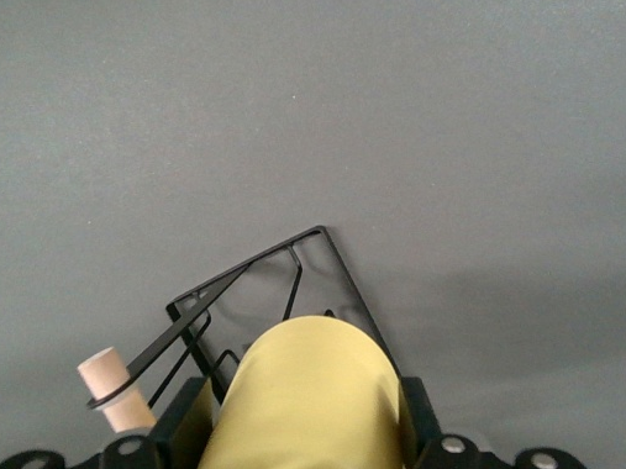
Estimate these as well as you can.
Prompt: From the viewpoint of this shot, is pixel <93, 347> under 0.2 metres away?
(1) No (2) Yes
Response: (1)

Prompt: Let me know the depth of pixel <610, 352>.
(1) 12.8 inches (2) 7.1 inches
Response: (1)

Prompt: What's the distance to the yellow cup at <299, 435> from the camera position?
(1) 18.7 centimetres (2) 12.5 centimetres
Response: (2)

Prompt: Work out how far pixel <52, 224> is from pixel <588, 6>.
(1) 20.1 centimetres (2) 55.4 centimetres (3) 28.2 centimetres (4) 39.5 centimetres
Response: (4)

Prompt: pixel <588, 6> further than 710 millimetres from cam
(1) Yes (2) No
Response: (2)

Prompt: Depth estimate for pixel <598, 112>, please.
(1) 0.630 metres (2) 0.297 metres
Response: (2)

